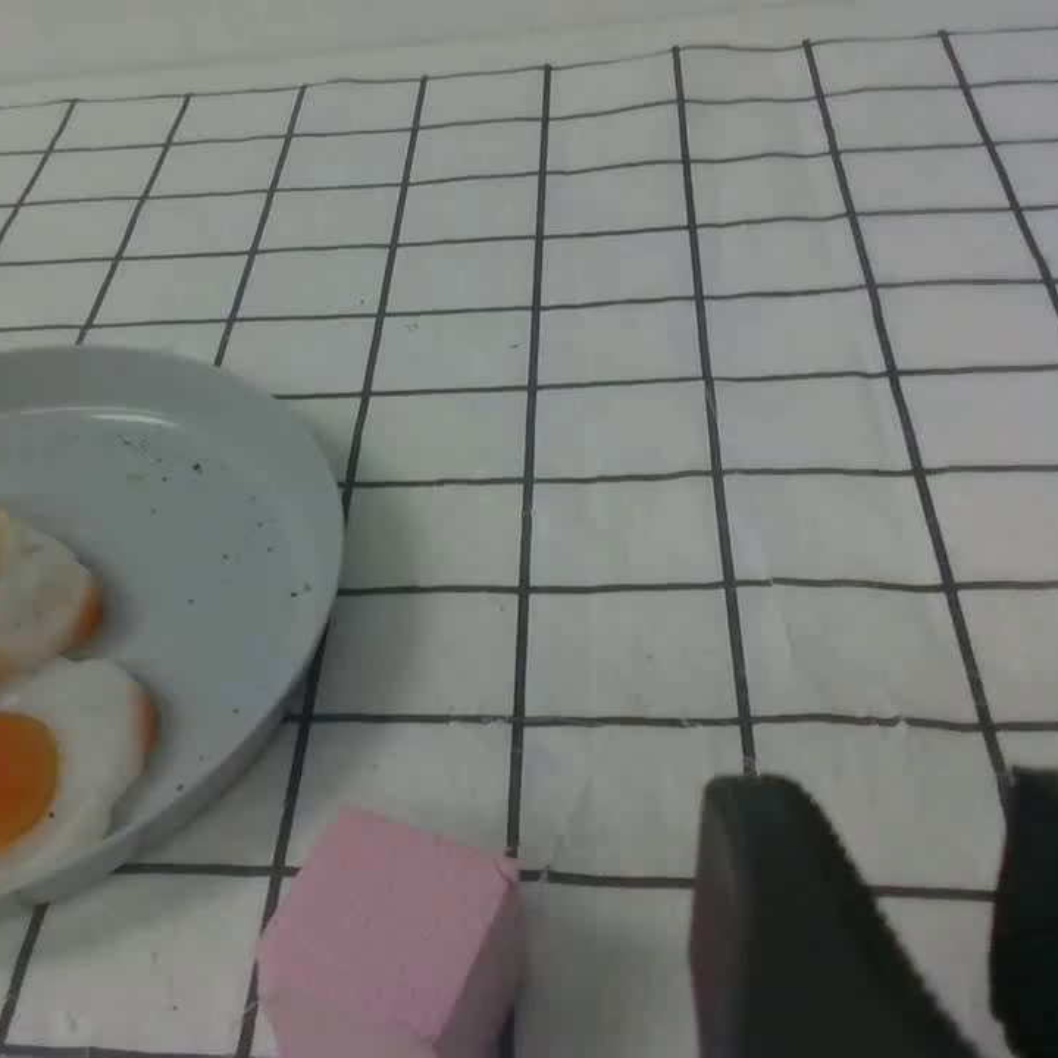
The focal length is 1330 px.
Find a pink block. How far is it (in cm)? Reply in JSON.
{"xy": [391, 933], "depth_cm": 22.1}
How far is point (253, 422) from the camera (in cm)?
36.0
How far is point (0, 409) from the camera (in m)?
0.390
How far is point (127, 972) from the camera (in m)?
0.260
